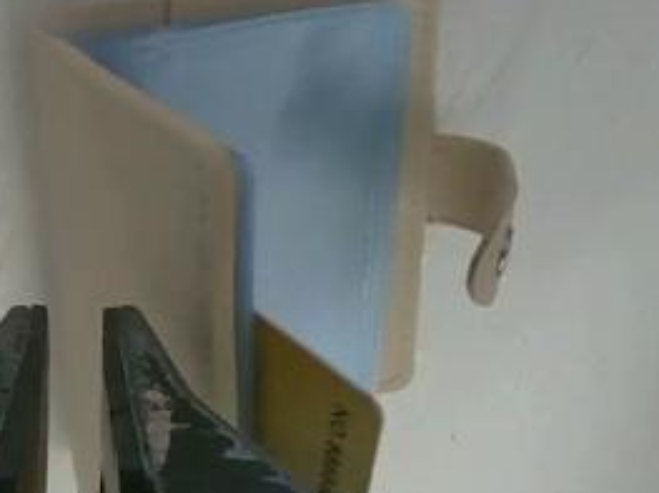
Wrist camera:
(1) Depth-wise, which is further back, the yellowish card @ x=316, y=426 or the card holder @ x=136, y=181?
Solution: card holder
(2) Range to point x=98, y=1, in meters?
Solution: 0.193
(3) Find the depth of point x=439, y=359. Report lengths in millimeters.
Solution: 276
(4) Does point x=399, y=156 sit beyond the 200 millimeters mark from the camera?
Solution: yes
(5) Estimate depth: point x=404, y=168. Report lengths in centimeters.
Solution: 24.2
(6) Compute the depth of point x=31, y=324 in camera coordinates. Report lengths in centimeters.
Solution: 13.1
